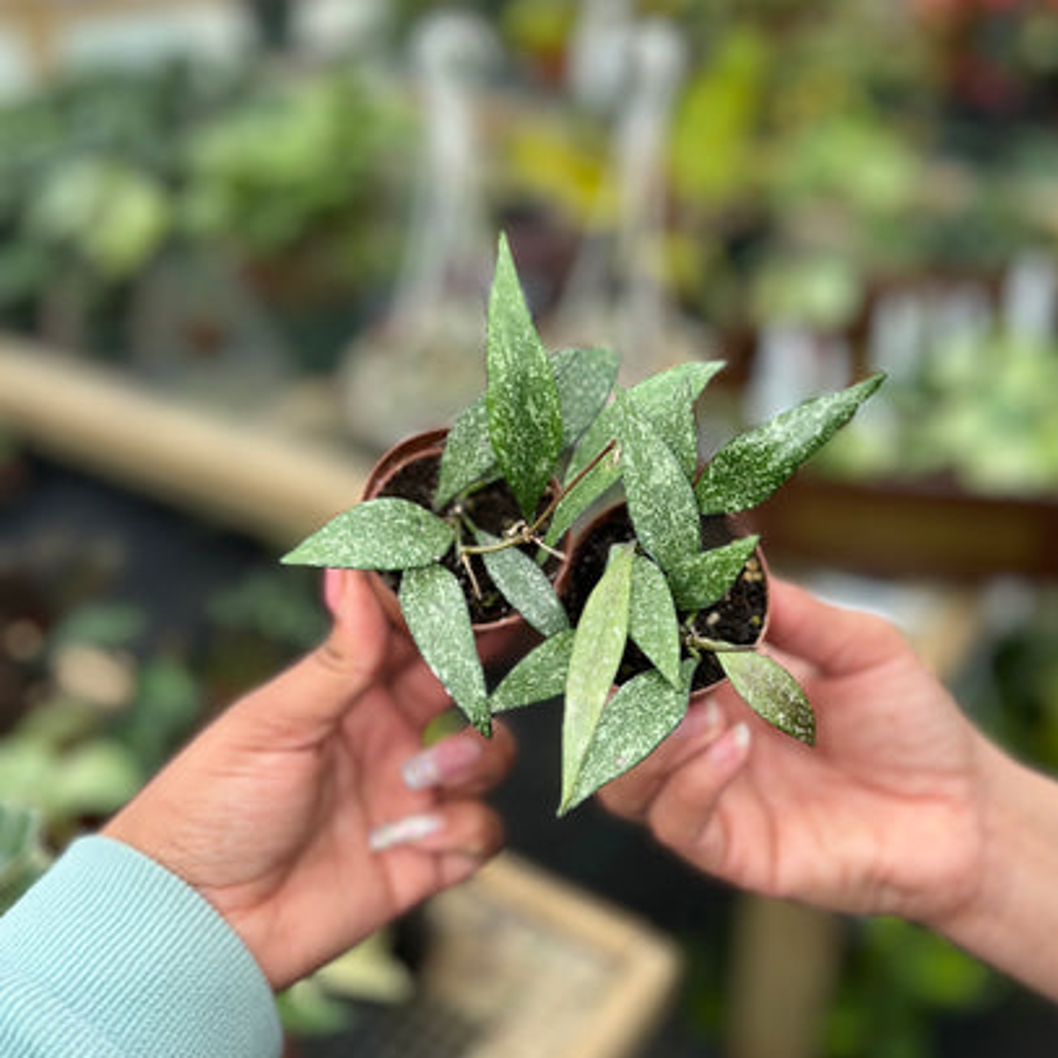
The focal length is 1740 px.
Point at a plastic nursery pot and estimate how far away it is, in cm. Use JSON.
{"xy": [482, 508], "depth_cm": 51.1}
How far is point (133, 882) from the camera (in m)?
0.488
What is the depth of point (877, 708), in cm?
53.1
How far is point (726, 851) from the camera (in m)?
0.551
